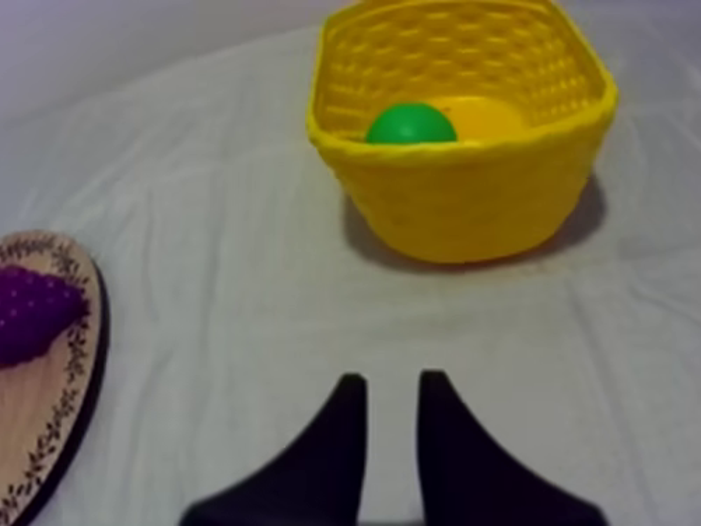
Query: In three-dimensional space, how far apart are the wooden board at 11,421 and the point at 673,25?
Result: 754 mm.
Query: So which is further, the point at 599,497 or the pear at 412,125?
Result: The pear at 412,125.
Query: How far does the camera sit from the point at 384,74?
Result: 436 mm.
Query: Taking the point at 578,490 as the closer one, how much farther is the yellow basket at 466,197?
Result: 47 mm.
